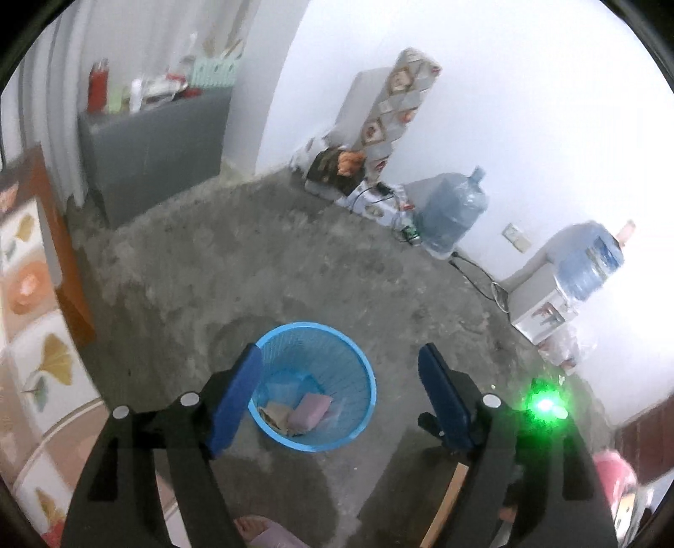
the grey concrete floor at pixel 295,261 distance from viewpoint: 35.0 in
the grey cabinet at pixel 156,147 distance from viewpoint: 24.4 in
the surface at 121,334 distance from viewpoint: 20.0 in
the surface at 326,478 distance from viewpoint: 19.0 in
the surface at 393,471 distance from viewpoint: 21.5 in
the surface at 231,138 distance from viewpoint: 38.0 in
